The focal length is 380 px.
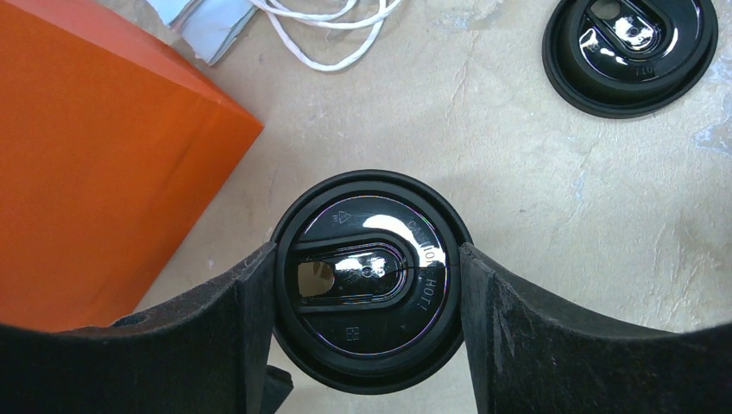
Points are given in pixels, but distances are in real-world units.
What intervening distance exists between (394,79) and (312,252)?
153 mm

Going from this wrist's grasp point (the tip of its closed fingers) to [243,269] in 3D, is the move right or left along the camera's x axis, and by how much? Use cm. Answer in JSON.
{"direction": "left", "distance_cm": 3.7}

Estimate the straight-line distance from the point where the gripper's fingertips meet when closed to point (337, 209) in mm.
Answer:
21

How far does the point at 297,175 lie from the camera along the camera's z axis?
267mm

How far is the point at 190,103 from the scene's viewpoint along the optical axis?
0.196 meters

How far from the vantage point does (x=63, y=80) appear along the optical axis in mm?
138

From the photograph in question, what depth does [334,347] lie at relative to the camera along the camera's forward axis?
0.462ft

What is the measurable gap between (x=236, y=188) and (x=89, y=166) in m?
0.110

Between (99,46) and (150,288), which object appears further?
(150,288)

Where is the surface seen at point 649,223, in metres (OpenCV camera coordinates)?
(0.162, 0.006, 0.217)

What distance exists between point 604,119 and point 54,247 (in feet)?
1.029

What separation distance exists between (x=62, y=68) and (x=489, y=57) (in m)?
0.220

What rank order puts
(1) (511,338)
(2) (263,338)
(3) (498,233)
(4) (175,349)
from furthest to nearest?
(3) (498,233) → (2) (263,338) → (1) (511,338) → (4) (175,349)

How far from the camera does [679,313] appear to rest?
0.213 metres

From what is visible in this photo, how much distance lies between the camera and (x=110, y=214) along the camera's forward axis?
0.205 m

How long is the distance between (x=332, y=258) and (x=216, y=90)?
0.163 m

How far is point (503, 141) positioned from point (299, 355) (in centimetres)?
17.6

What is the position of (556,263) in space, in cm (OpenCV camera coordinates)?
(11.2, 3.1, 22.8)

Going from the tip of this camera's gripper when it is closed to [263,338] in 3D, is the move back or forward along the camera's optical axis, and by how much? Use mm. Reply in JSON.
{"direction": "back", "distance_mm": 30}

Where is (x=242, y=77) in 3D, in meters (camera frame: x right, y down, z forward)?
(-0.097, -0.102, 0.278)

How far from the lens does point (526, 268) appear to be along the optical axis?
0.232 m

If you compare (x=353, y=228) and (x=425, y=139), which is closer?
(x=353, y=228)

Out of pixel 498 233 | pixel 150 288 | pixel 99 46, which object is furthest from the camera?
pixel 150 288

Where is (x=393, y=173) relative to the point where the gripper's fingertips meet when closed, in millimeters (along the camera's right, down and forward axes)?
(10, -31, 0)

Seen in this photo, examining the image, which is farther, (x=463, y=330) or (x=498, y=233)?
(x=498, y=233)

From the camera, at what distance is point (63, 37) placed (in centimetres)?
12.8

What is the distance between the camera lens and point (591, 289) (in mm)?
224
